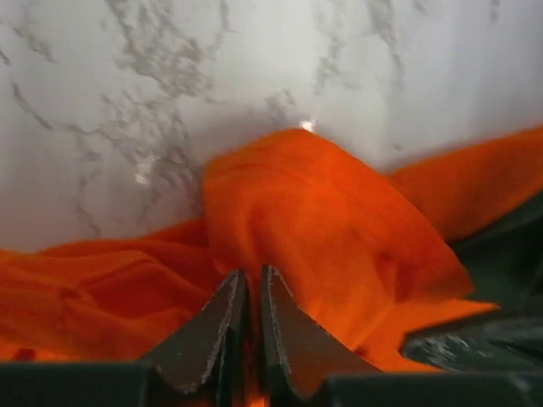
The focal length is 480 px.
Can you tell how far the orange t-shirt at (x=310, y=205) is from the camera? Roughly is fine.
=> 18 cm.
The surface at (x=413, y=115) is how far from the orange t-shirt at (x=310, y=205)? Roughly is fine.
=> About 8 cm apart.
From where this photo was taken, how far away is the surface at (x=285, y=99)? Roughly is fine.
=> Somewhere near 19 cm.
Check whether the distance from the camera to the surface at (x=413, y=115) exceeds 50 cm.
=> No.
